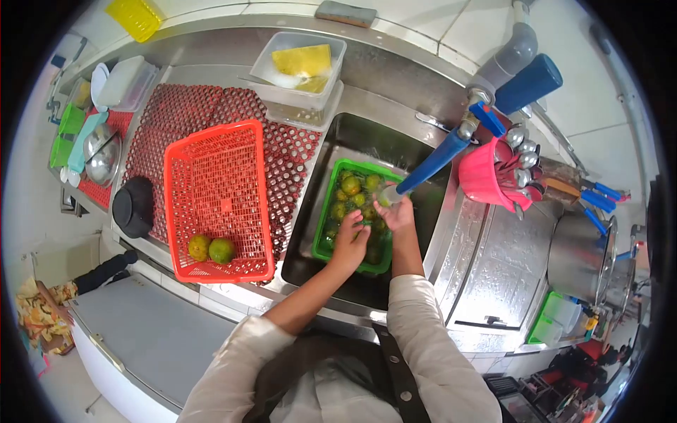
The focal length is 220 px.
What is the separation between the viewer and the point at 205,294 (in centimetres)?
145.2

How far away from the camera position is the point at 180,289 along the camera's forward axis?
57.29 inches

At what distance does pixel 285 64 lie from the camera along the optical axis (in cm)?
30.2

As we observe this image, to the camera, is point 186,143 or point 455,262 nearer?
point 186,143

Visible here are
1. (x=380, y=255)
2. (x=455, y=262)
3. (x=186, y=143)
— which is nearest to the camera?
(x=186, y=143)

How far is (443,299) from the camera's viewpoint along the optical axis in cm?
47.5

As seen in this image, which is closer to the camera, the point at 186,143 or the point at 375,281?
the point at 186,143

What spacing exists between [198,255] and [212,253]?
47mm

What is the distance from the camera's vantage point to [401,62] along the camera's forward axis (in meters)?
0.281

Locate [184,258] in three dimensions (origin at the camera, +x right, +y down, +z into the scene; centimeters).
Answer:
(-34.1, 6.6, 40.2)

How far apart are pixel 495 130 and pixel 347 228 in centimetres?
30.3

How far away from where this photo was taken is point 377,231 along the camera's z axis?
68.6 cm

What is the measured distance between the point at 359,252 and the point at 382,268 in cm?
32.8

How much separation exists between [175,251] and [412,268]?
1.678 ft

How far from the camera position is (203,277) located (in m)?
0.370

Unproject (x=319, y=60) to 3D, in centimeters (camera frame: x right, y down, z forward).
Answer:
(-2.7, -29.4, 29.1)

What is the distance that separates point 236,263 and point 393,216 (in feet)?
1.265

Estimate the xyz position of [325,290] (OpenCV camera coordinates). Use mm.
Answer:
(-16, 99, 343)

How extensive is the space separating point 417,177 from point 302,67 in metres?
0.283

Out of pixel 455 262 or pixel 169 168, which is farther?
pixel 455 262

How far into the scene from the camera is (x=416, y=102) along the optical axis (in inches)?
16.17

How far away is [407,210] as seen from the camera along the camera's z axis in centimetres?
47.6

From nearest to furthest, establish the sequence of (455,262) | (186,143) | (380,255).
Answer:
(186,143)
(455,262)
(380,255)
